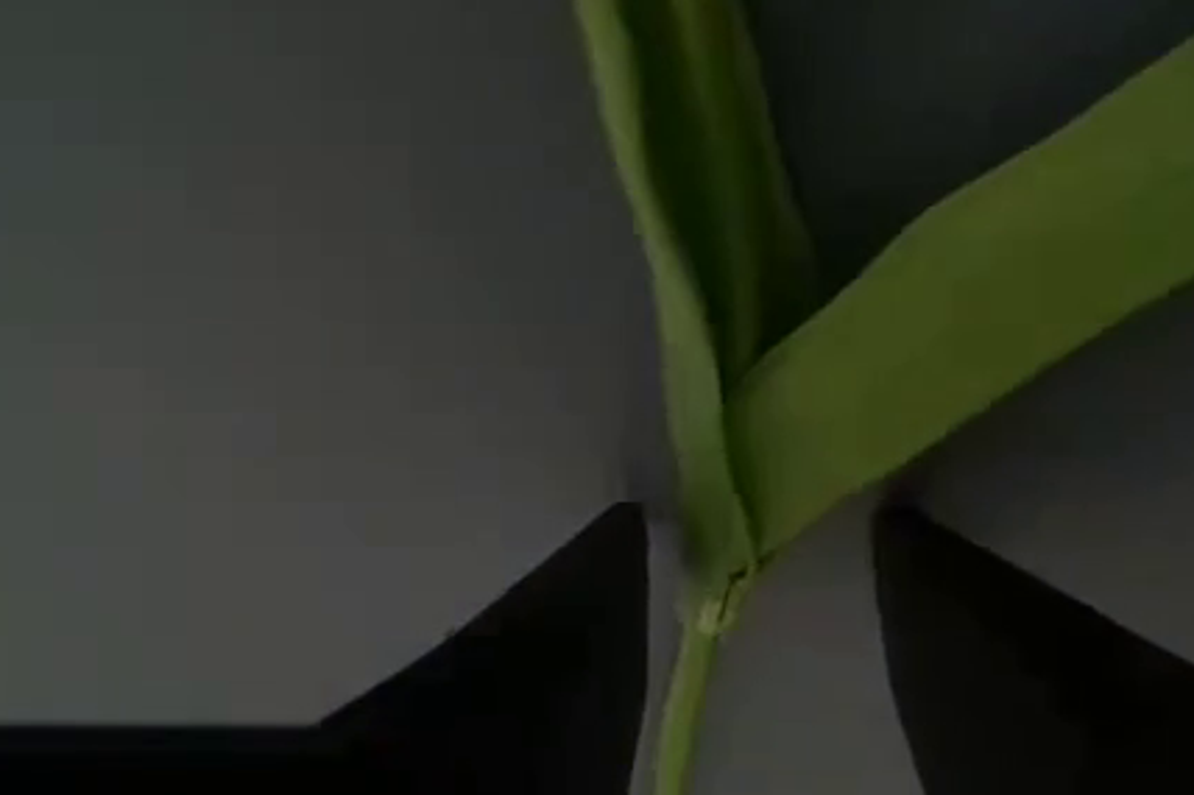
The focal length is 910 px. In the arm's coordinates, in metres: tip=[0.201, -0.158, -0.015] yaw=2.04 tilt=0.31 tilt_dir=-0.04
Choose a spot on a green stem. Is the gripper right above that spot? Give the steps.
Green stem: at (693, 436)
Where the gripper would land: (773, 536)
Error right in the image ≈ -0.009 m
Error up in the image ≈ 0.020 m
Image right, in the arm's axes = (cos(yaw), sin(yaw)) = (cos(2.04), sin(2.04)) = (-0.452, 0.892)
Image up, in the arm's axes = (-sin(yaw), cos(yaw)) = (-0.892, -0.452)
Move = error right × image right + error up × image up = -0.009 × (-0.452, 0.892) + 0.020 × (-0.892, -0.452) = (-0.014, -0.017) m
Goal = tip + move = (0.201, -0.158) + (-0.014, -0.017) = (0.187, -0.175) m
Distance to move = √((-0.014)² + (-0.017)²) = 0.022 m
Lined up (within 0.02 m)? 0.022 ≥ 0.02, so no
